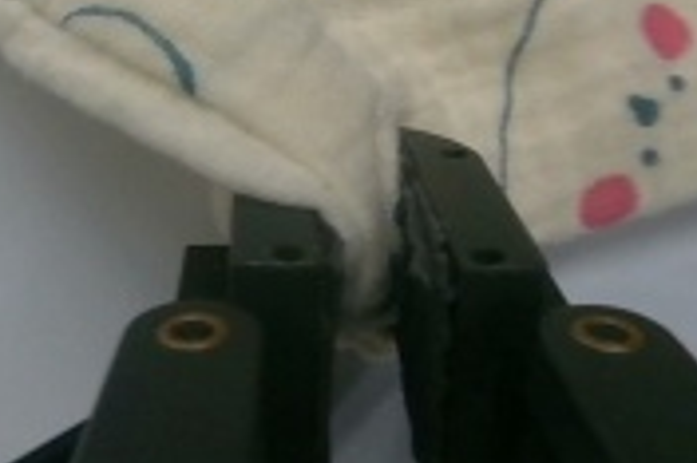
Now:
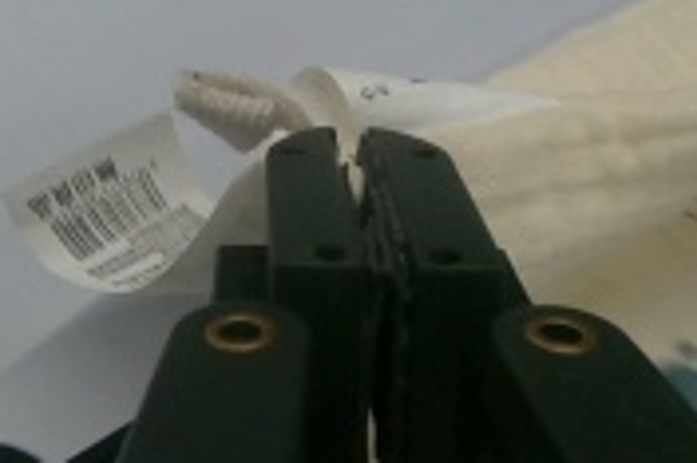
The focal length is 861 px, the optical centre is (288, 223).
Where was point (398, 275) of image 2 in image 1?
on the gripper
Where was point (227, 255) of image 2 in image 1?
on the gripper
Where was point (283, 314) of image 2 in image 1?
on the gripper
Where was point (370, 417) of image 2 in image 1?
on the gripper
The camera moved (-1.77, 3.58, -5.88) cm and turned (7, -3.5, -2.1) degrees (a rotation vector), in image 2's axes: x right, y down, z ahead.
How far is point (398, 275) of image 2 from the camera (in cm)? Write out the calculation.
Match in image 1: it moves with the camera, so can't triangulate
Depth by eye: about 8.7 cm
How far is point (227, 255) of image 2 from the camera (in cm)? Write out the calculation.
Match in image 1: it moves with the camera, so can't triangulate
Depth by eye: about 9.6 cm
